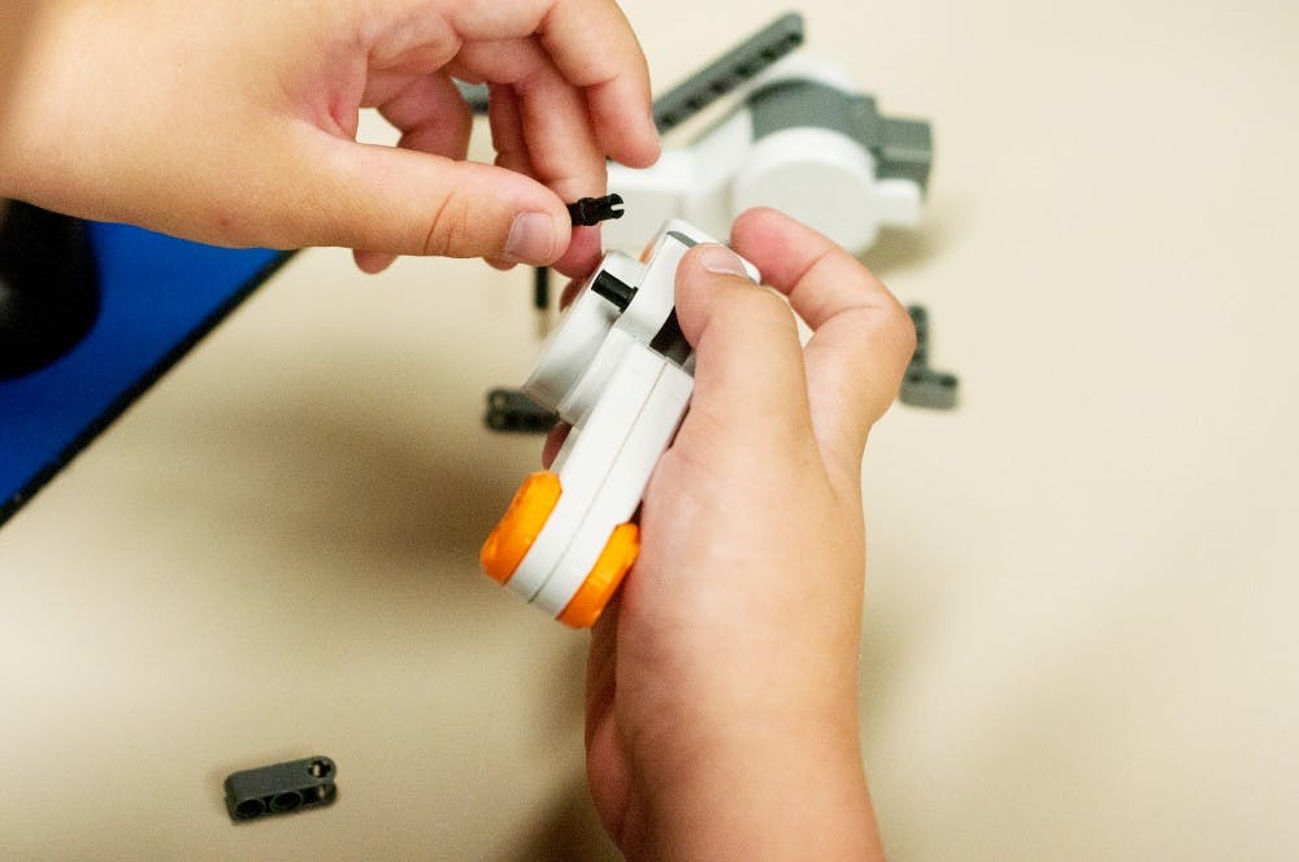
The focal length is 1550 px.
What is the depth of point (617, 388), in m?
0.305
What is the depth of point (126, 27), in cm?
29.2
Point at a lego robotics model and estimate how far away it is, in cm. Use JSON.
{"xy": [605, 438], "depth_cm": 30.1}
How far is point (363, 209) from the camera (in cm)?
30.6
